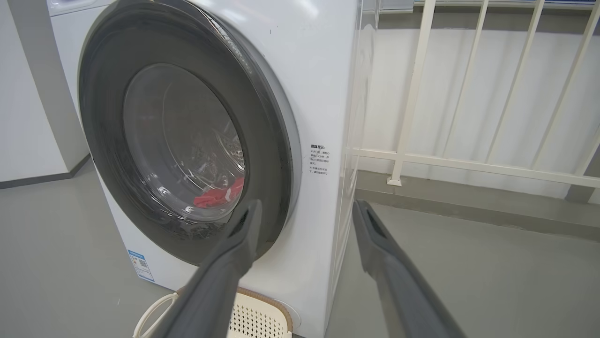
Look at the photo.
As far as I can tell, the door located at (108, 135) is 47.0 centimetres from the camera.
Looking at the white railing located at (468, 164) and pixel (311, 31), the camera sits closer to pixel (311, 31).
Of pixel (44, 293) and pixel (498, 170), the one sitting further away is pixel (498, 170).
The picture puts pixel (490, 168) at a depth of 110.3 centimetres.
